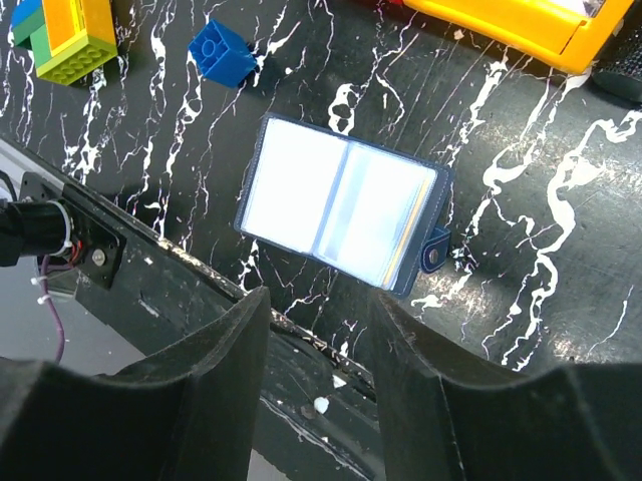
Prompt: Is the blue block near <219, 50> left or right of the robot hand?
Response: Left

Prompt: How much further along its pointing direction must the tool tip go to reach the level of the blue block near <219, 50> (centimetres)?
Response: Around 24.0 cm

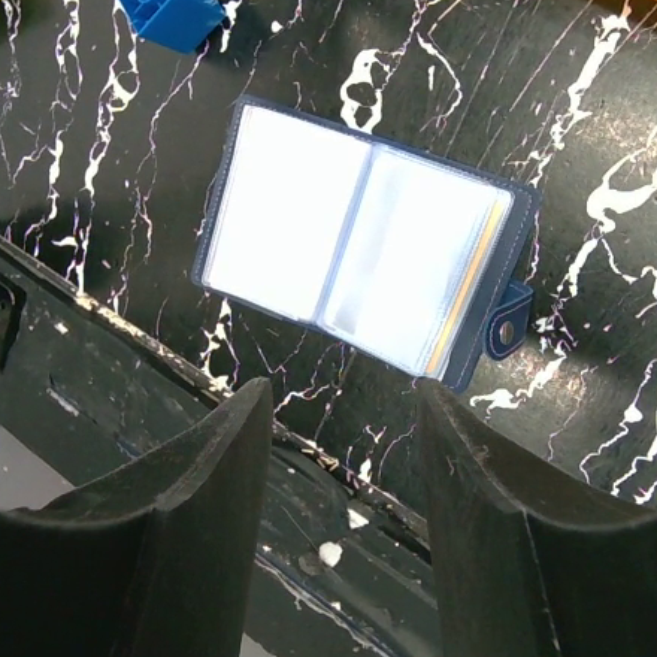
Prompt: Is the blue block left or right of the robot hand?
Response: Left

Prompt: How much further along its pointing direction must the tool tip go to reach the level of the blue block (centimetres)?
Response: Around 21.7 cm

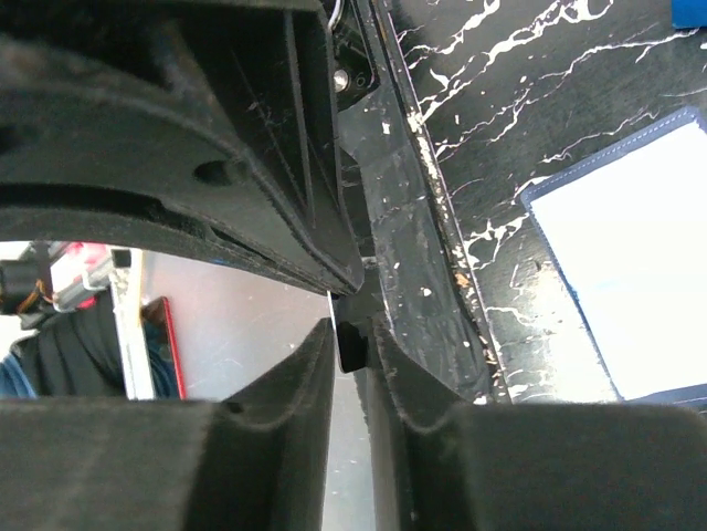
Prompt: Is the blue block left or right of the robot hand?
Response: Right

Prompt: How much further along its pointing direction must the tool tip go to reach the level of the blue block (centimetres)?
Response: Around 18.2 cm

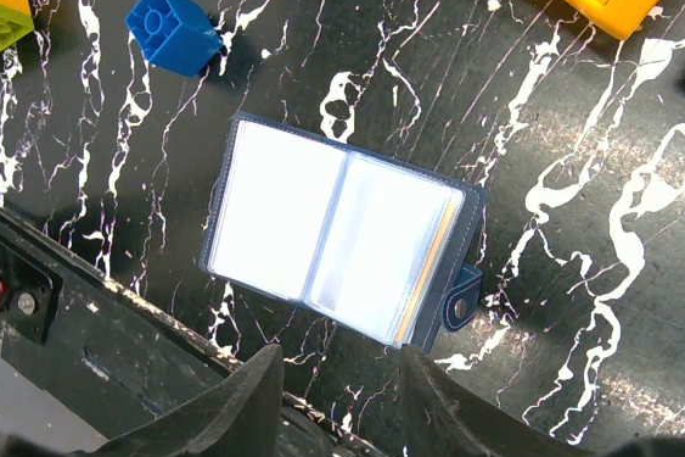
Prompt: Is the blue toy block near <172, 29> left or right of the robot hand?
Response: Left

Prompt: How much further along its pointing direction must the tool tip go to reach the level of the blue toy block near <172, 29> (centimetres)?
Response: Around 21.6 cm

